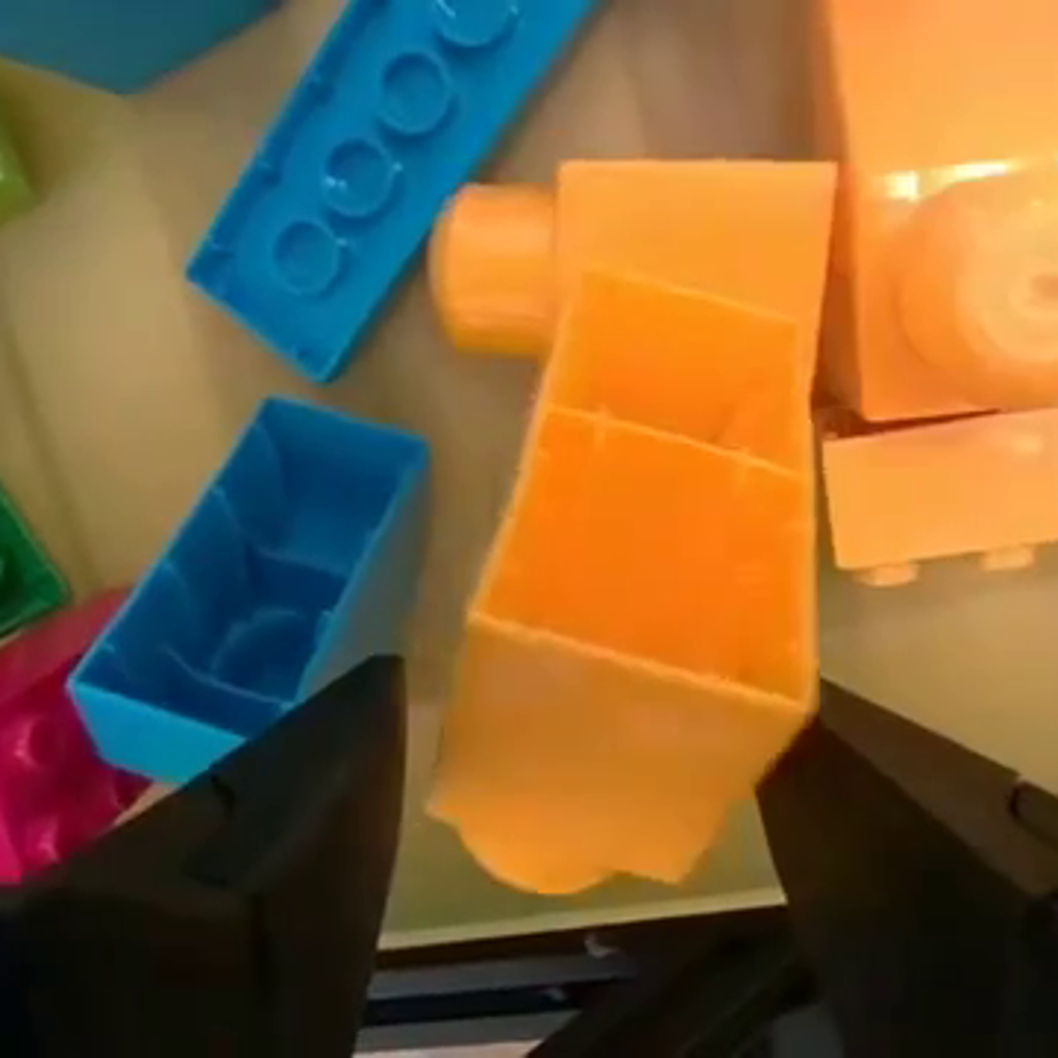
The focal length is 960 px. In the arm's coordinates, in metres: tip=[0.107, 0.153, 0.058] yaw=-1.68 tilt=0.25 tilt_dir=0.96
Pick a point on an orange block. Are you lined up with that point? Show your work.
Orange block: pixel (642, 589)
Going straight down, the gripper lands at: (586, 698)
Error right in the picture ~ 0.006 m
Error up in the picture ~ 0.015 m
Picture right, in the arm's axes = (cos(yaw), sin(yaw)) = (cos(-1.68), sin(-1.68)) = (-0.109, -0.994)
Picture up, in the arm's axes = (-sin(yaw), cos(yaw)) = (0.994, -0.109)
Move = error right * picture right + error up * picture up = 0.006 * (-0.109, -0.994) + 0.015 * (0.994, -0.109) = (0.014, -0.008) m
New position = tip + move = (0.107, 0.153) + (0.014, -0.008) = (0.121, 0.145) m
Distance to move = sqrt(0.014**2 + (-0.008)**2) = 0.016 m
Lined up (within 0.02 m)? 0.016 < 0.02, so yes
